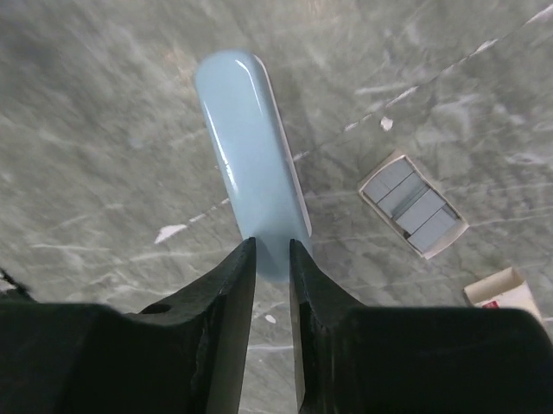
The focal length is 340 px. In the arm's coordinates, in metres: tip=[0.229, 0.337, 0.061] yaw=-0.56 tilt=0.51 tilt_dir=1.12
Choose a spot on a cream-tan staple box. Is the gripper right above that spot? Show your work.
Cream-tan staple box: pixel (504, 289)
Going straight down, the gripper lands at: (270, 245)
Gap right in the picture ≈ 0.131 m
Gap up in the picture ≈ -0.044 m
Picture right, in the arm's axes = (cos(yaw), sin(yaw)) = (cos(-0.56), sin(-0.56)) = (0.847, -0.531)
Picture up, in the arm's axes = (-sin(yaw), cos(yaw)) = (0.531, 0.847)
Move = gap right * picture right + gap up * picture up = 0.131 * (0.847, -0.531) + (-0.044) * (0.531, 0.847) = (0.088, -0.107) m
Goal = tip + move = (0.229, 0.337) + (0.088, -0.107) = (0.317, 0.230) m
Length of the move = sqrt(0.088^2 + (-0.107)^2) = 0.139 m
Lined up (within 0.02 m)? 0.139 >= 0.02, so no
